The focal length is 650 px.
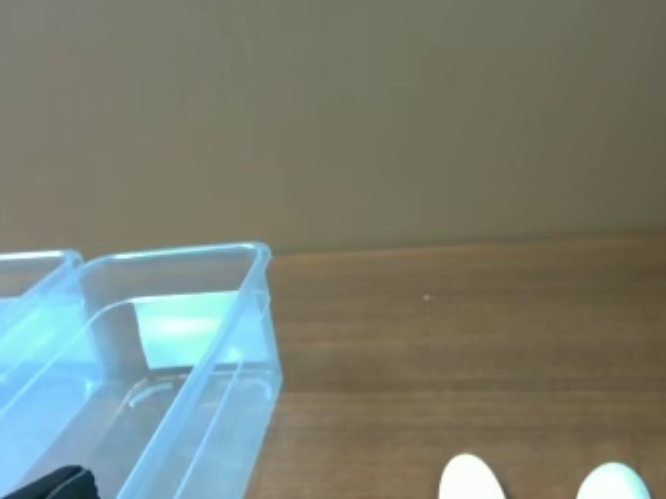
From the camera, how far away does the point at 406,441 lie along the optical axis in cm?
37.7

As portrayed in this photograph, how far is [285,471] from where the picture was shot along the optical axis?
374 mm

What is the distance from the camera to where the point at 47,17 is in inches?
24.12

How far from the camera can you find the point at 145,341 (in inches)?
18.76

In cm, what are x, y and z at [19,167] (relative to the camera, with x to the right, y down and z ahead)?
(-30.8, -8.1, 69.1)

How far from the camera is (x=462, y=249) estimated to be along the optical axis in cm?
60.7

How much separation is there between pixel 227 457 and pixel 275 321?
20.0cm

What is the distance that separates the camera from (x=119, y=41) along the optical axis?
609 millimetres

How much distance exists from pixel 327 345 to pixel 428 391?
99mm

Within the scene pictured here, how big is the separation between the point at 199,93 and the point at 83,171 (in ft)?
0.50

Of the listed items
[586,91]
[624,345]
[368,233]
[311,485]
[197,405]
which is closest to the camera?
[197,405]

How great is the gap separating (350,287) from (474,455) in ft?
0.78

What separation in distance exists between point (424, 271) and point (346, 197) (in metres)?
0.11

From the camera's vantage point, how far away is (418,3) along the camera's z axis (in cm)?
53.9

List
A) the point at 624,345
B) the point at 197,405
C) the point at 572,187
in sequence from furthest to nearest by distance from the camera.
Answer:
1. the point at 572,187
2. the point at 624,345
3. the point at 197,405

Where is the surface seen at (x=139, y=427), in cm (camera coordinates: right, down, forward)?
(-12.3, 11.6, 43.7)

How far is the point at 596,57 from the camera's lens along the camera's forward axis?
526mm

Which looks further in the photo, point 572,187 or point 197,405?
point 572,187

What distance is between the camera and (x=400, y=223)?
63.2 cm

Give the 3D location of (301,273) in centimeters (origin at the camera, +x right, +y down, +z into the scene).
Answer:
(-2.6, 2.3, 61.3)

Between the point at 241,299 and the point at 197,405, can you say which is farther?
the point at 241,299

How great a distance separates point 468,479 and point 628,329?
19.1 cm

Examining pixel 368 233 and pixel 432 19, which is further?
pixel 368 233
